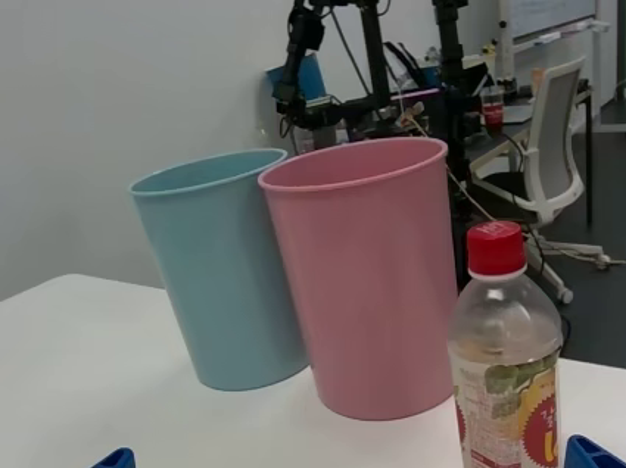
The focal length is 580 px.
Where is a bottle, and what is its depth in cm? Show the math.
Pixel: (508, 411)
Opposite edges: (454, 386), (557, 382)
Size in the image = sqrt((557 - 454)^2 + (386 - 382)^2) = 103 px
Actual size: about 6.0 cm
Distance from the camera = focal length * actual size / size in the image = 580 * 6.0 / 103 = 33.8 cm
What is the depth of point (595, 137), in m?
4.822
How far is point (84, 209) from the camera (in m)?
1.677
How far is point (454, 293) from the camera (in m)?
0.515
